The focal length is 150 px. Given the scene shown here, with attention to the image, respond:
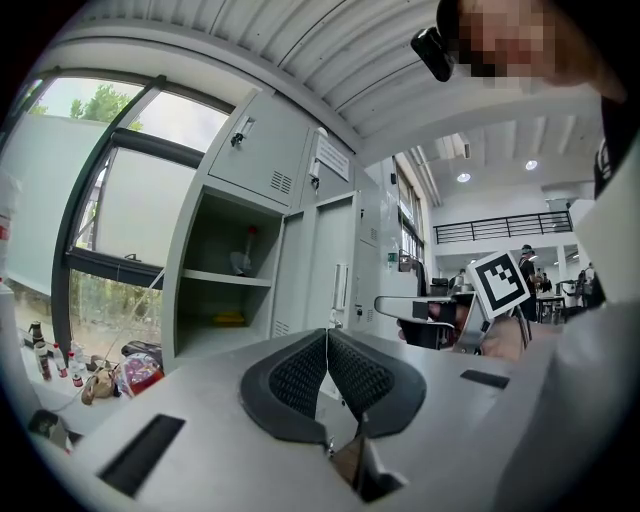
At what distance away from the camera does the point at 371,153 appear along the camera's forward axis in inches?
60.04

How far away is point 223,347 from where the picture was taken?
34.4 cm

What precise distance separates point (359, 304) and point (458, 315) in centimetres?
56.7

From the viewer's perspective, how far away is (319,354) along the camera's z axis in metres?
0.093

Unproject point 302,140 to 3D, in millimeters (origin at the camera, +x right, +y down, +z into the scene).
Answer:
(-78, -462, 516)

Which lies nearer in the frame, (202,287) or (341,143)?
(202,287)

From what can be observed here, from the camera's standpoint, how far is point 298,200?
491mm

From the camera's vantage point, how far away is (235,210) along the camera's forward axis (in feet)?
1.440

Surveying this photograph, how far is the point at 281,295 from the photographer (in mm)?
412

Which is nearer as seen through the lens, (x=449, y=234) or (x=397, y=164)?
(x=397, y=164)

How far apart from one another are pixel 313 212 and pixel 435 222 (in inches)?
284.50

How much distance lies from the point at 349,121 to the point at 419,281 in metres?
2.470

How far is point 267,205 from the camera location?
41.5 cm

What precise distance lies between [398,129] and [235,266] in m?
1.921

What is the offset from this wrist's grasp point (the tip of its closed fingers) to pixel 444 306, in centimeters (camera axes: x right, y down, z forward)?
(13.9, 0.8, 3.7)

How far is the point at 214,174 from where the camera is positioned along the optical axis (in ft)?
1.028

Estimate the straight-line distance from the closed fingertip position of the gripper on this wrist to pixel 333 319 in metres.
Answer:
0.172

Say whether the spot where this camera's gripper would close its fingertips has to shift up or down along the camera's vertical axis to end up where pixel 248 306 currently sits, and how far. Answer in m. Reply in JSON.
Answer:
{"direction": "down", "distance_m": 0.162}

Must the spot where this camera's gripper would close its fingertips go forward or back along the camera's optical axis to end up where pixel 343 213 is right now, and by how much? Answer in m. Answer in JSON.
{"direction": "forward", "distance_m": 0.205}

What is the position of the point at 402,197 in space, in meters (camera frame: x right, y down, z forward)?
(2.255, -1.633, 3.789)

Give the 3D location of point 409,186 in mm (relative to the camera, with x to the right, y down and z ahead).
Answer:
(3097, -2454, 4642)

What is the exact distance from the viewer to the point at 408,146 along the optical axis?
1293 millimetres

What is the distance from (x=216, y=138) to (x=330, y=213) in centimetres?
39.1

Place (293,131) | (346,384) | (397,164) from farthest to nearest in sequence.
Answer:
(397,164), (293,131), (346,384)

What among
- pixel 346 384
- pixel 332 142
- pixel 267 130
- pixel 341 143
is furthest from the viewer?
pixel 341 143

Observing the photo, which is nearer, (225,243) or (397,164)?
(225,243)

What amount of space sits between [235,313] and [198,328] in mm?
204
